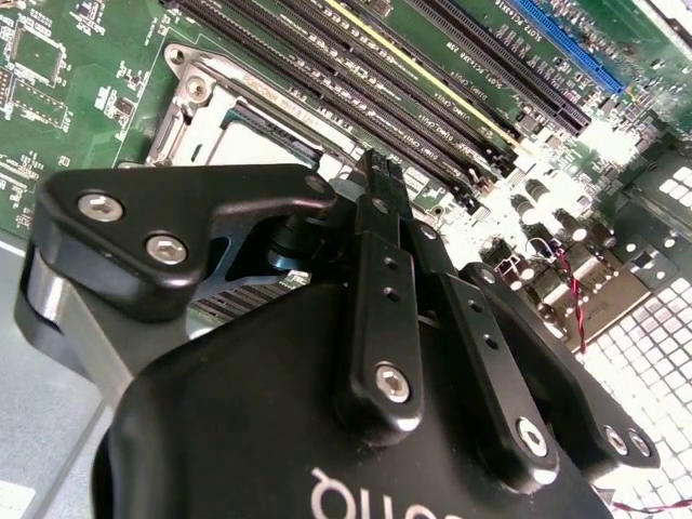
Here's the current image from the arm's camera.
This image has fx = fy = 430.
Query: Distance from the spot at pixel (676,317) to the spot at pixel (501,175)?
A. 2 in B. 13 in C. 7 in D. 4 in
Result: D. 4 in
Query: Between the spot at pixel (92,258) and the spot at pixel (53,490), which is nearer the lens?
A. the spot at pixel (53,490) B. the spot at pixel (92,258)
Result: B. the spot at pixel (92,258)
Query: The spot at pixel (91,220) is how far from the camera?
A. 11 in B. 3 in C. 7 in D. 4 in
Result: B. 3 in
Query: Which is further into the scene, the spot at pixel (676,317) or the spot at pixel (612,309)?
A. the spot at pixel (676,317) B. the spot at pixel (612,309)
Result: B. the spot at pixel (612,309)
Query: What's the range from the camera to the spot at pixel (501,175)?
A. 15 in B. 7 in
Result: B. 7 in
